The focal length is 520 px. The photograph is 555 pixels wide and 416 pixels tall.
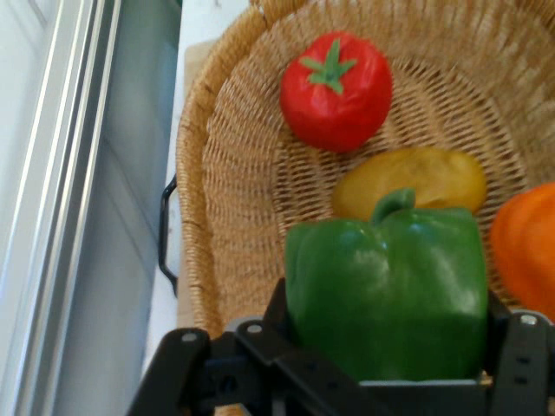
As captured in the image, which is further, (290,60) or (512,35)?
(290,60)

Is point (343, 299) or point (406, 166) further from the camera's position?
point (406, 166)

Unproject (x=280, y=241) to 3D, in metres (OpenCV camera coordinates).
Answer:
(0.002, 0.025, 0.390)

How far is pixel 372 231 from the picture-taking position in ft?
0.50

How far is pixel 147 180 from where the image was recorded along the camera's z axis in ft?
2.61

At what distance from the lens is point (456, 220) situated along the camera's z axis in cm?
15.2

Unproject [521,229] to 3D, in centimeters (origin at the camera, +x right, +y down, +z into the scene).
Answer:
(12.5, 1.1, 27.2)

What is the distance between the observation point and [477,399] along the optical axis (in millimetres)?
105

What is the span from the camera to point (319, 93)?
34.7cm

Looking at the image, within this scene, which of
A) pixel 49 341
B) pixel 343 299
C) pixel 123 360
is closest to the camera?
pixel 343 299

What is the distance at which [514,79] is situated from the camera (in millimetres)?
363

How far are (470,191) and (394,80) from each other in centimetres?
13.4

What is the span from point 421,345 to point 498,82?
28.5 cm

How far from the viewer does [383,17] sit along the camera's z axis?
40.0 centimetres

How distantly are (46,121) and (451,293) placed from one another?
494 mm

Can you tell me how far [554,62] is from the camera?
32.5 cm

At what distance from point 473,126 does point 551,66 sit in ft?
0.20

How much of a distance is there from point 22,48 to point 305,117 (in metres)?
0.36

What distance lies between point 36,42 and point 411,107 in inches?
16.27

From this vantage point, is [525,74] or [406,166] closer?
[406,166]

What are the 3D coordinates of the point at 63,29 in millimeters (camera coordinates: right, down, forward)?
(-234, -196, 581)

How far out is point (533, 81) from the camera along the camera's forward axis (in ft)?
1.15

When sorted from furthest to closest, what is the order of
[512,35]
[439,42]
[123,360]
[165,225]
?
1. [123,360]
2. [165,225]
3. [439,42]
4. [512,35]
